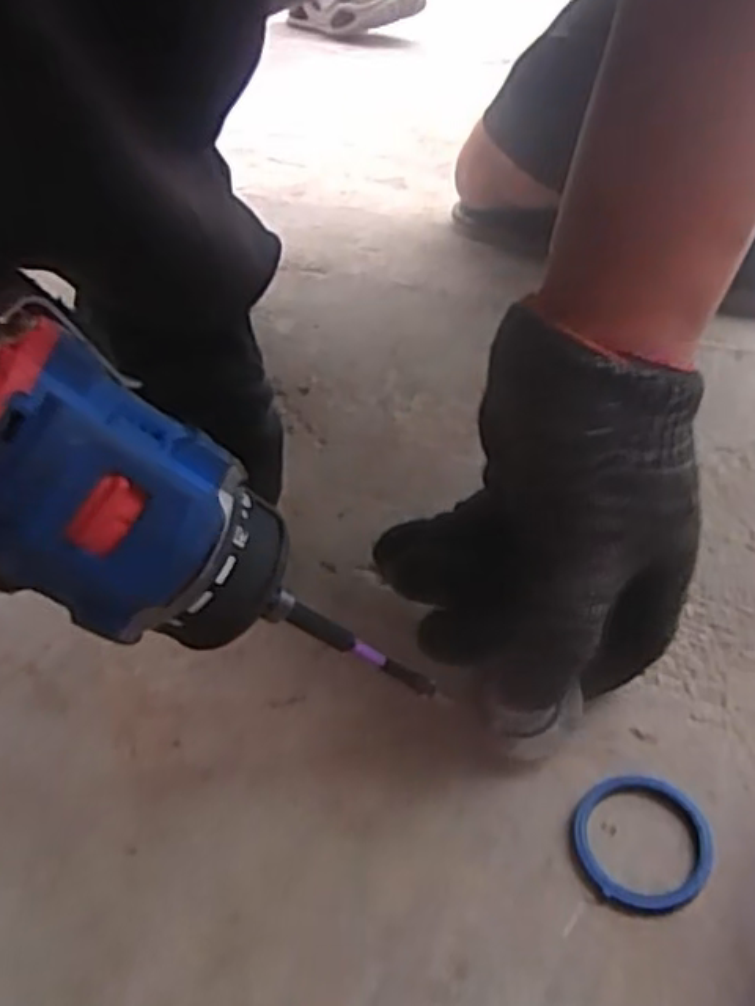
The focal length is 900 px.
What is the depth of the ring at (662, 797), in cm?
31.4
